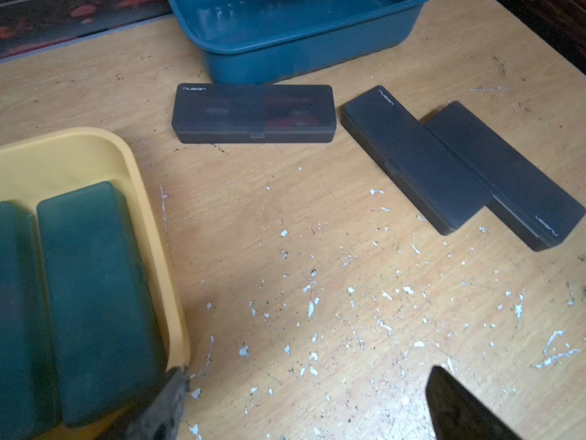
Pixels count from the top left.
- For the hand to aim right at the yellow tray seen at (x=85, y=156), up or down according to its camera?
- It has to go up to point at the yellow tray.
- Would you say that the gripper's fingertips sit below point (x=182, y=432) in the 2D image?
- No.
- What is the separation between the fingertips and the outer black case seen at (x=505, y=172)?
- The fingertips are 34.5cm from the outer black case.
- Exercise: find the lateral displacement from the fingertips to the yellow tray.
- It's 20.7cm to the left.
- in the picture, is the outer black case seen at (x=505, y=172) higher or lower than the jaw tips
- The outer black case seen at (x=505, y=172) is higher in the picture.
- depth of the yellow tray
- Approximately 25.5cm.
